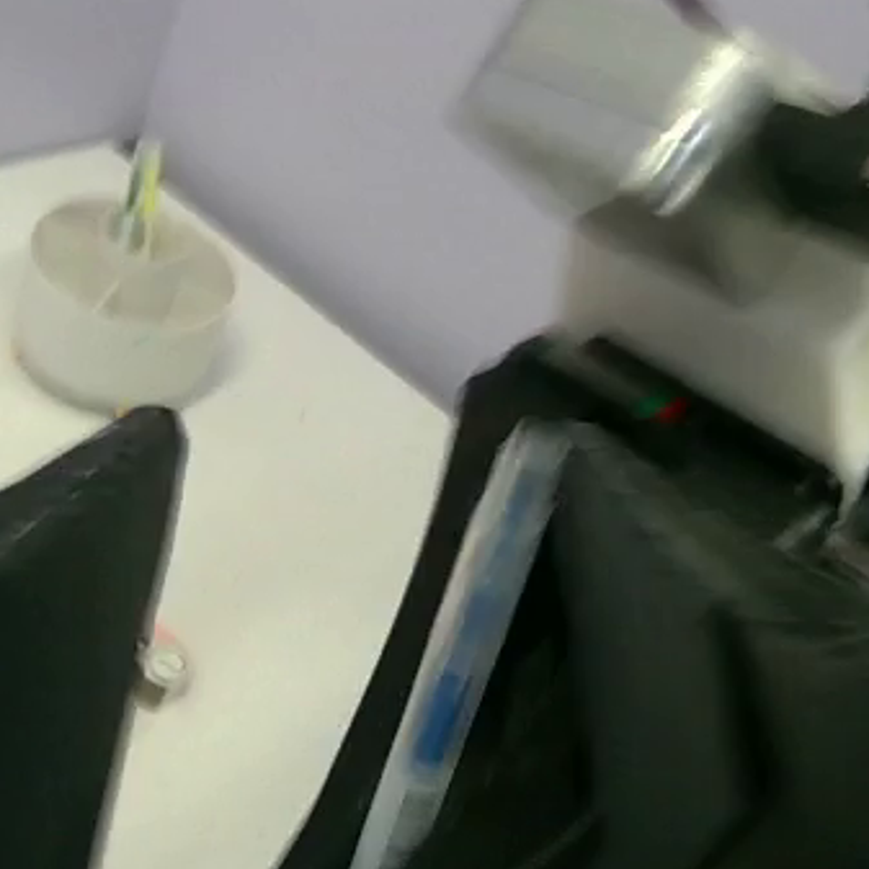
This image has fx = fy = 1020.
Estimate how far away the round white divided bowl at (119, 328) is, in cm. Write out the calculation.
Actual size ≈ 13.5 cm
Edges: (23, 290), (223, 328)
Size in pixels = √((223 - 23)² + (328 - 290)²) = 204 px
Distance from the camera = focal length × actual size / size in pixels = 1020 × 13.5 / 204 = 67.5 cm
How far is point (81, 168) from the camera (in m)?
0.93
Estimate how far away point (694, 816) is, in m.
0.08
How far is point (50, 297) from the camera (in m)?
0.67
